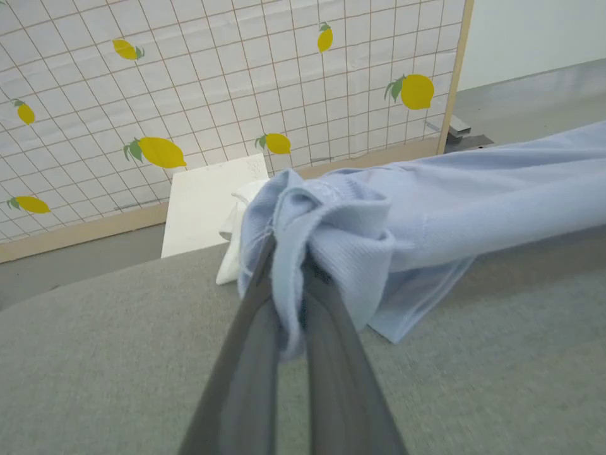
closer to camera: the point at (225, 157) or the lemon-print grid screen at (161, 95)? The lemon-print grid screen at (161, 95).
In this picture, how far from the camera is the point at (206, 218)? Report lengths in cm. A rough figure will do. 60 cm.
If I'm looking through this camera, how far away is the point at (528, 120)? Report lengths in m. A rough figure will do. 0.91 m.
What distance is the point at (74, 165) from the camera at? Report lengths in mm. 635 mm.
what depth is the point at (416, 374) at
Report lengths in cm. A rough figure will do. 16 cm.
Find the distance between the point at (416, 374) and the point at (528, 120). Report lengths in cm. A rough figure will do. 103 cm.
